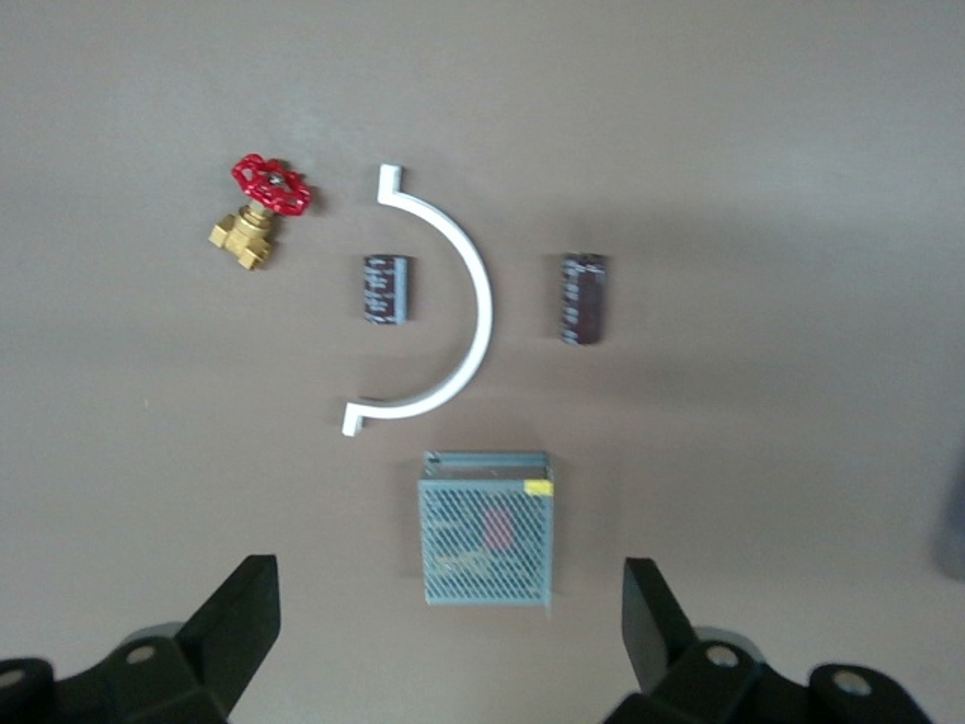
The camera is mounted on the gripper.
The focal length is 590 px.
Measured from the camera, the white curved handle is 39 centimeters away.
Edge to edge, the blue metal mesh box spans 10 centimeters.
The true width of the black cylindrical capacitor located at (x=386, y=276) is 3 centimeters.
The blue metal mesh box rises 4 centimeters from the table.
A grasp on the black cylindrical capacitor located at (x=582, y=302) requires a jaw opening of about 3 centimeters.
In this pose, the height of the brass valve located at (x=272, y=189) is 5 centimeters.
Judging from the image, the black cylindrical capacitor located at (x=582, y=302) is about 6 centimeters long.
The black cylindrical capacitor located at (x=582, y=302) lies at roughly 40 centimeters from the camera.
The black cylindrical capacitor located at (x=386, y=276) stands 3 centimeters high.
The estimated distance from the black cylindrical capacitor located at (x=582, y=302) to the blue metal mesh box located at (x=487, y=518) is 18 centimeters.
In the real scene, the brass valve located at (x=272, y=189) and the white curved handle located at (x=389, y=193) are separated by 7 centimeters, point to point.
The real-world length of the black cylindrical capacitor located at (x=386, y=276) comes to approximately 5 centimeters.
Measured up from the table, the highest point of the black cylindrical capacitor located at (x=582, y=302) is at 3 centimeters.
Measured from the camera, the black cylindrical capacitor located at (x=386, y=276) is 40 centimeters away.
